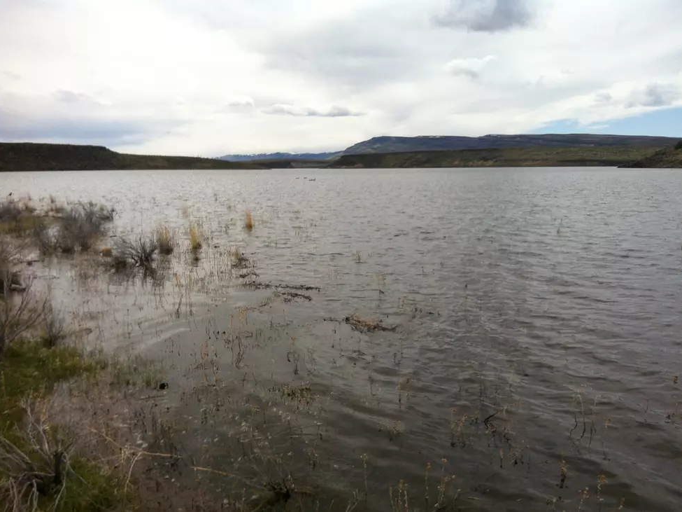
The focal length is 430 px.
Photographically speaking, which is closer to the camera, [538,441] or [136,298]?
[538,441]

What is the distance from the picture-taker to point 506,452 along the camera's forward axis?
19.4 feet

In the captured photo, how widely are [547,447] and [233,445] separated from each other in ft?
14.4

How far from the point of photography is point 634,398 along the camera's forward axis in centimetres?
718

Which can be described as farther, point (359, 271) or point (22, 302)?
point (359, 271)

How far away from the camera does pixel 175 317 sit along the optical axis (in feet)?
36.4

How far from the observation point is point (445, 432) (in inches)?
250

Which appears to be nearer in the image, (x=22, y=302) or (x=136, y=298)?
(x=22, y=302)

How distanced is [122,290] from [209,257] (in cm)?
532

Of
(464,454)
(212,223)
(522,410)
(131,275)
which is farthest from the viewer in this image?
(212,223)

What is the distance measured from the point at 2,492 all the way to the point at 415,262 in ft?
47.4

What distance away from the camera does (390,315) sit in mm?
11360

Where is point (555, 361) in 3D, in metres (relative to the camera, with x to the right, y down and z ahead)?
(4.28, 2.11, 8.53)

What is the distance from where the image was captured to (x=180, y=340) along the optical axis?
31.4 feet

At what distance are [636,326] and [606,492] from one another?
6.38 metres

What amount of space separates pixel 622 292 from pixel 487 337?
5813 millimetres

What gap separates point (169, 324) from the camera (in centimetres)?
1058

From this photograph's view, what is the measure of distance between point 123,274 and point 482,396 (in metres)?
13.3

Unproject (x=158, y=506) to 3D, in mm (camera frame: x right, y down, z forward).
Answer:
(-2063, 2831, 4834)

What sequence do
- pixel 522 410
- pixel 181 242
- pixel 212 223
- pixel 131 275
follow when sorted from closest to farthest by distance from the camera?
pixel 522 410 → pixel 131 275 → pixel 181 242 → pixel 212 223

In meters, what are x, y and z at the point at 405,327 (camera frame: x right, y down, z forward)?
(1.58, 1.75, 10.50)

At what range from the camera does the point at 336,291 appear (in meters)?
13.5

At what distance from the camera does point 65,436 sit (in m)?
5.14
